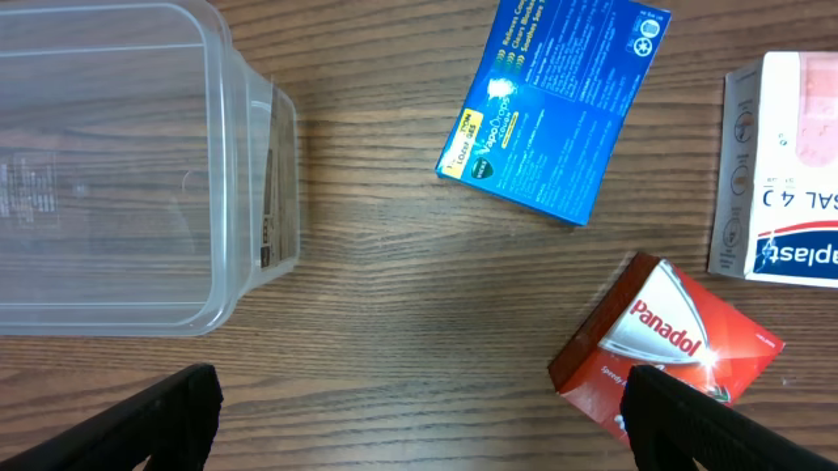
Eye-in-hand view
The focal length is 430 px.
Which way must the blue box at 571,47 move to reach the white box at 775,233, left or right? right
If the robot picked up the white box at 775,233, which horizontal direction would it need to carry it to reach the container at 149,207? left
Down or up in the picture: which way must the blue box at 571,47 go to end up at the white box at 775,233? down
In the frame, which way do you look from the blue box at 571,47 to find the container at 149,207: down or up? down
